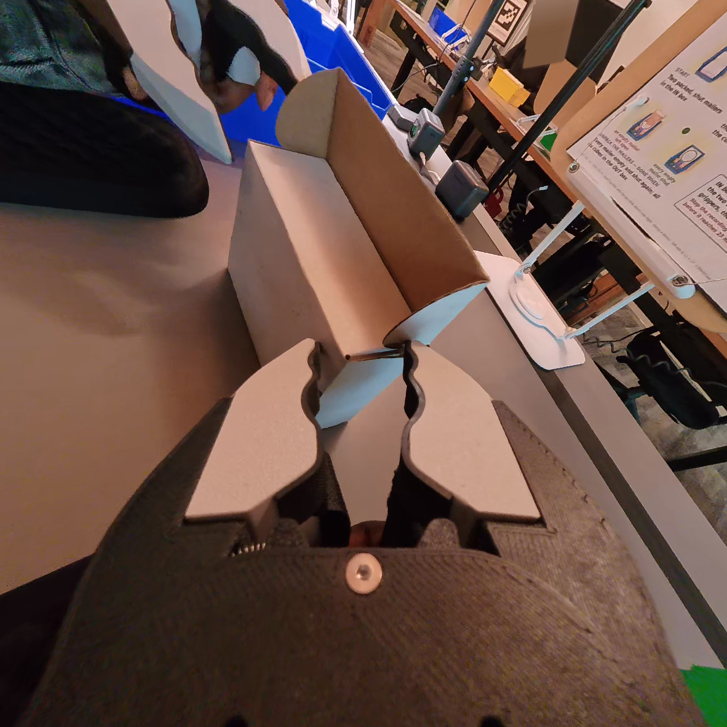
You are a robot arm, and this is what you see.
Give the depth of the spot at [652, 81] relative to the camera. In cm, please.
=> 35.6 cm
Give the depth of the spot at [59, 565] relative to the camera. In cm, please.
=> 13.3 cm
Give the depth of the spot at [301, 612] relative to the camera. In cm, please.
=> 4.5 cm
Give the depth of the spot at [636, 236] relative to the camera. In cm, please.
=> 34.7 cm
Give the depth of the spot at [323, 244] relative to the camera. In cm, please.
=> 15.8 cm
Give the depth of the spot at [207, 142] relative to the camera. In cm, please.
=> 16.2 cm
